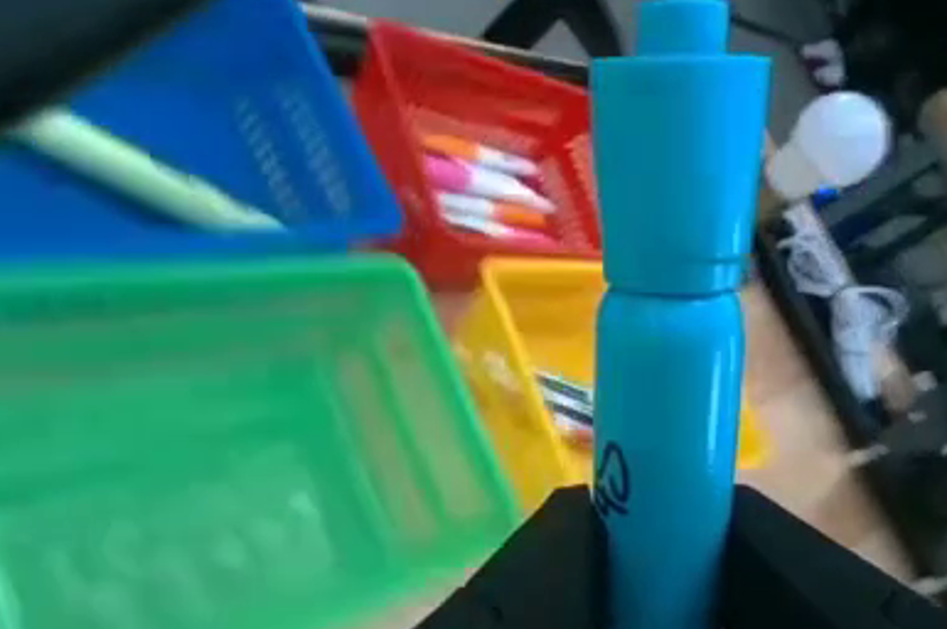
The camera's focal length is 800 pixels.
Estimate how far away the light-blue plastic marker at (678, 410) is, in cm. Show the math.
Actual size ≈ 1.6 cm
Endpoints: (595, 409), (738, 411)
Size in the image = sqrt((738 - 595)^2 + (411 - 409)^2) = 143 px
Depth = focal length * actual size / size in the image = 800 * 1.6 / 143 = 9.0 cm
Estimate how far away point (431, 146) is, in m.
0.401
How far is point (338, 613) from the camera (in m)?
0.273
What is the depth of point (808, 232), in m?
0.675
